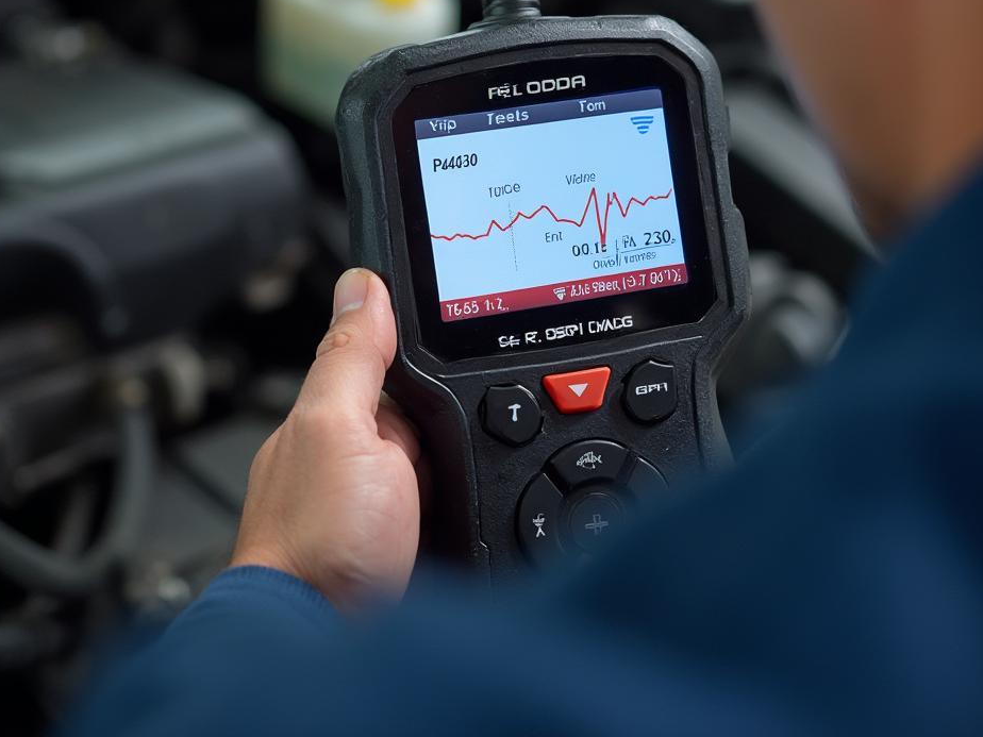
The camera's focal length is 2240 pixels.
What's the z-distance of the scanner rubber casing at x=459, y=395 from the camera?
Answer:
About 66.5 cm
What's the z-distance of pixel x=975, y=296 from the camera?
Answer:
About 44.8 cm
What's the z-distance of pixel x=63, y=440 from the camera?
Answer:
About 87.6 cm
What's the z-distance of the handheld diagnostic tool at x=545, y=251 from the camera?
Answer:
About 68.5 cm
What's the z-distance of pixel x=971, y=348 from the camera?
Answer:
About 44.1 cm
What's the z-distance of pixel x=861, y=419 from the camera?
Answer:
About 44.6 cm
